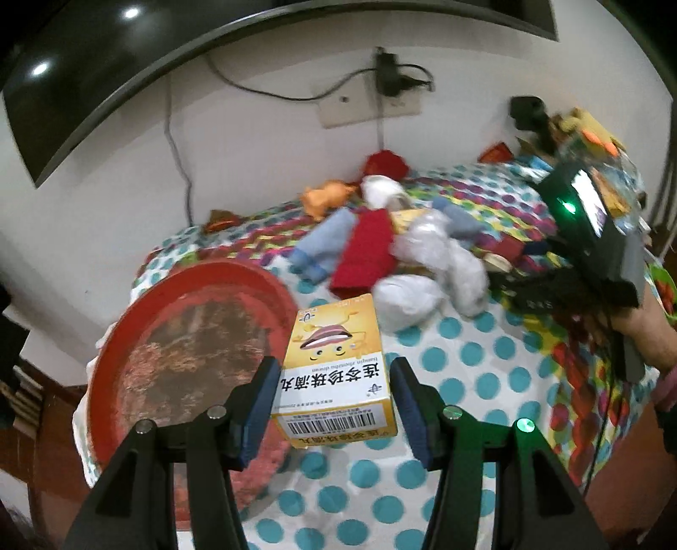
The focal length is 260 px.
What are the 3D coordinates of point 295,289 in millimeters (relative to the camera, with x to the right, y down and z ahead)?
(-46, -3, 304)

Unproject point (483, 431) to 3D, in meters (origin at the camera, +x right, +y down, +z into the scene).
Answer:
(0.049, 0.046, 0.066)

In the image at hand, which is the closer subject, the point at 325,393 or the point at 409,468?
the point at 325,393

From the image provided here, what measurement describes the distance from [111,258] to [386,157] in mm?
632

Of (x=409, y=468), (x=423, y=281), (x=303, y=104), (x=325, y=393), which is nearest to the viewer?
(x=325, y=393)

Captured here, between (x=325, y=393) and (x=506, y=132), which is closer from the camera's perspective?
(x=325, y=393)

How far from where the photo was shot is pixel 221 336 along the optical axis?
281 mm

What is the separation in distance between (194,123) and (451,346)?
0.47 metres

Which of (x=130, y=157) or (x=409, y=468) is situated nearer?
(x=409, y=468)

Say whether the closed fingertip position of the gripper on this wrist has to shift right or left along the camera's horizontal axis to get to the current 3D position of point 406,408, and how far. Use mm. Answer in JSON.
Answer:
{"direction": "right", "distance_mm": 28}

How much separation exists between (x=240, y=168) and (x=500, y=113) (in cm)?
51.0

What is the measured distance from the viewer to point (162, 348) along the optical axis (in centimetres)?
28.8

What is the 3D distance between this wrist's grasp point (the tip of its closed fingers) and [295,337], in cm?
2.3

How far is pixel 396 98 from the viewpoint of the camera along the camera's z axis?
0.33 m

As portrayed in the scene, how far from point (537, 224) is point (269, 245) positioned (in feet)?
1.32

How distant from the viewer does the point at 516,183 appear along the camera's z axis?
358 millimetres

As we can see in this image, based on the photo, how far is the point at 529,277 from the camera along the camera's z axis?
0.596ft

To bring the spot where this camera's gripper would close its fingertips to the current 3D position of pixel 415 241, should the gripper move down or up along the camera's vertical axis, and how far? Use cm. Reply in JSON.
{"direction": "up", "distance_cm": 7.9}

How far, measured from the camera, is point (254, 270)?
0.936 feet

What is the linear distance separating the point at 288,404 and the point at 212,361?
203 mm

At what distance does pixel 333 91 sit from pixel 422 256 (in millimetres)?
302

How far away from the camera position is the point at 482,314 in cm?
22.9

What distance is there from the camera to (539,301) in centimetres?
16.7

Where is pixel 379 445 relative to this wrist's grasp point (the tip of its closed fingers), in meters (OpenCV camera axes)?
(0.036, 0.086, 0.046)

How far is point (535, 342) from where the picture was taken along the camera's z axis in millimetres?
193

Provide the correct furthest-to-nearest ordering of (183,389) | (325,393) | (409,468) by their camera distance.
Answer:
(183,389) → (409,468) → (325,393)

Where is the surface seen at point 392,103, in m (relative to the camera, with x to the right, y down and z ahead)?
(0.094, -0.306, 0.334)
